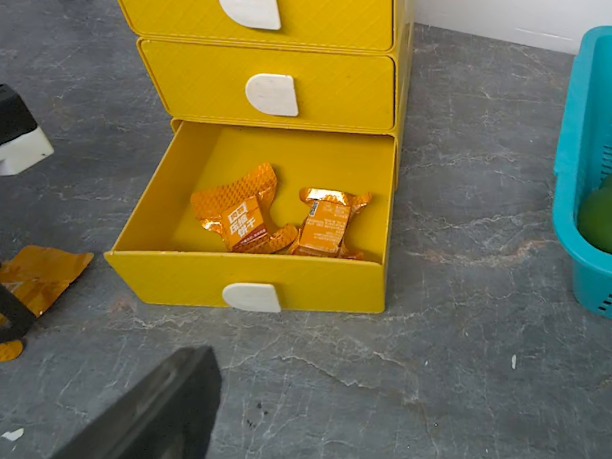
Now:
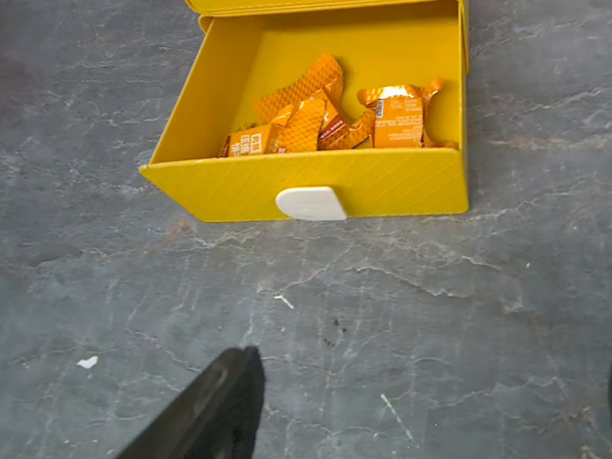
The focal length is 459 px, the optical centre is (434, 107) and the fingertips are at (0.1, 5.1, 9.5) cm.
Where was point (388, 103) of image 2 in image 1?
[321, 205]
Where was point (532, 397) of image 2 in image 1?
out of view
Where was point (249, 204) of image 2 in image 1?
[194, 291]
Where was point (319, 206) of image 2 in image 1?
[259, 300]
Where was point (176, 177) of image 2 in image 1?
[135, 264]
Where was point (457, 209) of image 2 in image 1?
[374, 310]
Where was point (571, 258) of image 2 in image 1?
[460, 359]
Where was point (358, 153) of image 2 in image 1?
[301, 259]
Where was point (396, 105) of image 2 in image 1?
[327, 208]
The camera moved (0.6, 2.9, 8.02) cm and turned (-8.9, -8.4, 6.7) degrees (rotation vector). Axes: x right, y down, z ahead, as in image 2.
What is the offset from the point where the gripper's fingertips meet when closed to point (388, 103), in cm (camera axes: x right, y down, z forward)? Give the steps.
Same point in image 1: (321, 205)
Lens distortion: small, but non-square pixels can throw off triangulation
Depth by eye ≈ 32.0 cm
Right of the camera = (x - centre x) * depth / focal length = (388 - 434) * 32.0 / 459 = -3.2 cm
Down from the camera = (y - centre y) * depth / focal length = (103 - 107) * 32.0 / 459 = -0.3 cm
From the fingertips = (right, down, depth) - fingertips = (-3.2, -0.3, 32.0) - (0.1, 5.1, 9.5) = (-3.3, -5.4, 22.5) cm
Between the fingers? no
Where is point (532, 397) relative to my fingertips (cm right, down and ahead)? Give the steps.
Same point in image 1: out of view, so can't triangulate
Depth by eye ≈ 22.4 cm
Right of the camera ≈ 4.8 cm
Down from the camera ≈ 13.2 cm
From the fingertips = (right, down, depth) - fingertips = (4.8, 13.2, 22.4) - (0.1, 5.1, 9.5) = (4.7, 8.1, 12.9) cm
Between the fingers? no
